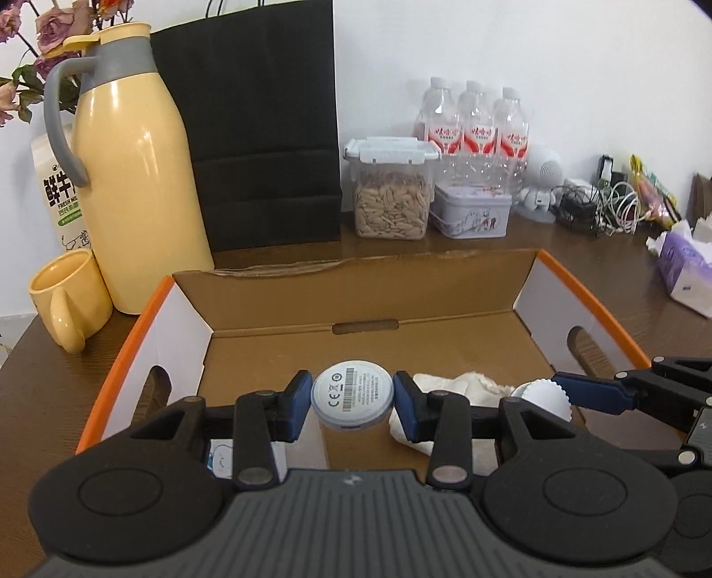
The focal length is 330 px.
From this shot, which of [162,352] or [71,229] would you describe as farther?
[71,229]

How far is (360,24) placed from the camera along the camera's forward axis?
37.4cm

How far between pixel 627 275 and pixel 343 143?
0.487 meters

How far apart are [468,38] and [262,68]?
0.335 meters

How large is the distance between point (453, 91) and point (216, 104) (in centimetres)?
35.9

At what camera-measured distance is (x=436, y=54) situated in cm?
40.9

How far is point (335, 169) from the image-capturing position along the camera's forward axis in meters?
0.399

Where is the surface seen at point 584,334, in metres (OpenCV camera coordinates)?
(0.177, 0.029, 0.209)

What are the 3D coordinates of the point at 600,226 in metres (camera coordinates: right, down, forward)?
(0.470, -0.134, 0.498)

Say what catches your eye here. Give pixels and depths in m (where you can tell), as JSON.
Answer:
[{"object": "white disc", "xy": [353, 395], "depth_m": 0.138}, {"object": "yellow jug", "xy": [138, 178], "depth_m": 0.250}, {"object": "black bag", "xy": [263, 129], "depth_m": 0.363}, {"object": "white packet", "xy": [223, 458]}, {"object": "jar", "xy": [390, 187], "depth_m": 0.404}, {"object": "open cardboard box", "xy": [365, 294], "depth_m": 0.279}]

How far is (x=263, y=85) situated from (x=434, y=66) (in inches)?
10.84

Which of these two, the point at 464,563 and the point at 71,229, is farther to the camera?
the point at 71,229

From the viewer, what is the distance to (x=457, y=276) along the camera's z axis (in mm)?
278

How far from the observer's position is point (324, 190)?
0.412 m

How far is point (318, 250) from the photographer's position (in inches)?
16.98

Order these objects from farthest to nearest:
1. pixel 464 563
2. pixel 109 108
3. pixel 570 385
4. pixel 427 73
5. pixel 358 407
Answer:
pixel 427 73 > pixel 109 108 > pixel 570 385 > pixel 358 407 > pixel 464 563

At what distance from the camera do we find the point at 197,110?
0.341m

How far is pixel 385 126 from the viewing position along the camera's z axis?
47.8 centimetres
